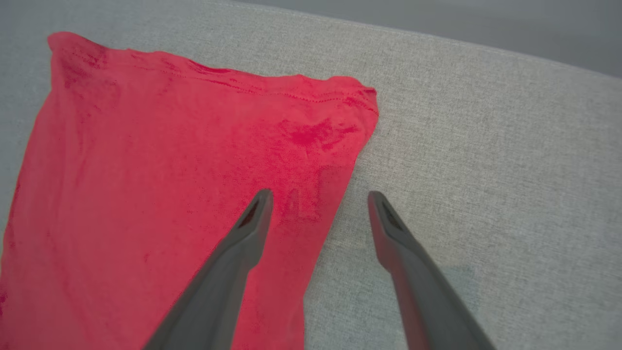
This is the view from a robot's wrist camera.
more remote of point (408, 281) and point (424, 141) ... point (424, 141)
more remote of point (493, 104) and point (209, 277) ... point (493, 104)
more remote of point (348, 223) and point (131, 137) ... point (131, 137)
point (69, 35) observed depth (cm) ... 21.7
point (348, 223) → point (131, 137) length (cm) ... 18.6
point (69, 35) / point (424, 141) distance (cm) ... 33.6
